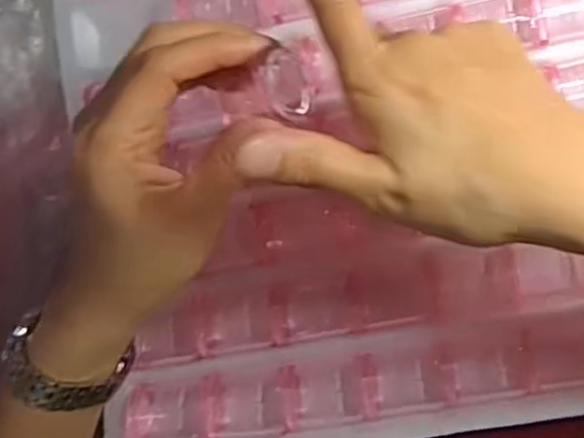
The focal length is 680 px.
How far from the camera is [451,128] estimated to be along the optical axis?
0.22 metres

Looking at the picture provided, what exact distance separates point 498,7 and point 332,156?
0.16m

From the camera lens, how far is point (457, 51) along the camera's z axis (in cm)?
23.0

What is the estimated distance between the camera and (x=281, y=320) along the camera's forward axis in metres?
0.37

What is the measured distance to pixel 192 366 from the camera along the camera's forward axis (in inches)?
14.99

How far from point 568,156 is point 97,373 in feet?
0.70

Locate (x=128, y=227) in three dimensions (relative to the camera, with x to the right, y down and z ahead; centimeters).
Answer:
(-5.9, 0.1, 27.2)

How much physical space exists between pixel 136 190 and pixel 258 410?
0.491ft

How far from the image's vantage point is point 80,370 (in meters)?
0.31

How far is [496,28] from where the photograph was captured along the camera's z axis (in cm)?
24.0

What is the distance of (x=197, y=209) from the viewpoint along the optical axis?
0.28 m

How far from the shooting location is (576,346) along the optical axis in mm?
322

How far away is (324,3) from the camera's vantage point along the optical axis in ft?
0.79

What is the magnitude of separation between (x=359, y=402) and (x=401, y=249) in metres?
0.08

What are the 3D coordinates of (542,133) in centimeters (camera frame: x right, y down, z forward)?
(8.4, -2.9, 21.6)

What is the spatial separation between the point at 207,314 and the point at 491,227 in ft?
0.64

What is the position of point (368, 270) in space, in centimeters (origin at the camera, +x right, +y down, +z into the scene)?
(4.2, 2.5, 35.6)
